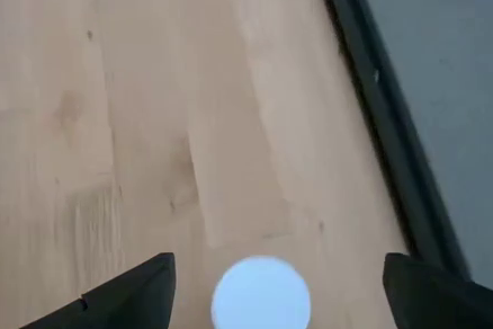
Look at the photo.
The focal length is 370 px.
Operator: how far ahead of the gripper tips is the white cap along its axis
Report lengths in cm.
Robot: 1.6
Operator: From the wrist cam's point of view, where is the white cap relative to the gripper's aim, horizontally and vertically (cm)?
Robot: left 0.4, then down 2.2
